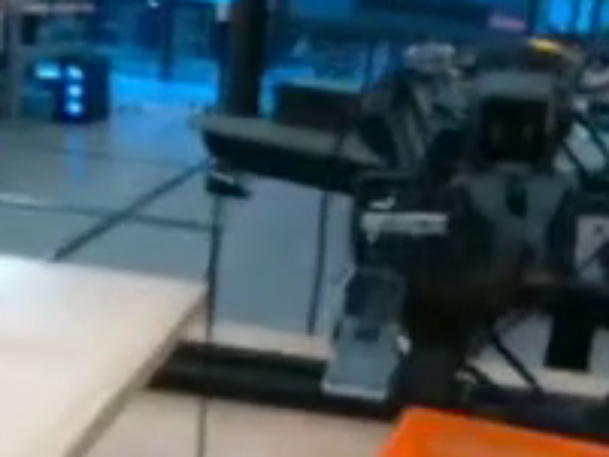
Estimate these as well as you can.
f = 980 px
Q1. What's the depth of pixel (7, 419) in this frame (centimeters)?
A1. 37.4

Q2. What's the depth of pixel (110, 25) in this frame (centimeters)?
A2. 478.5

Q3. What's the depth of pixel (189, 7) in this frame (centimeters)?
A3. 472.0

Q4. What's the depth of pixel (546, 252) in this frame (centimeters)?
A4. 53.9

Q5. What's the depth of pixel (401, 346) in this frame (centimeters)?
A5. 77.7

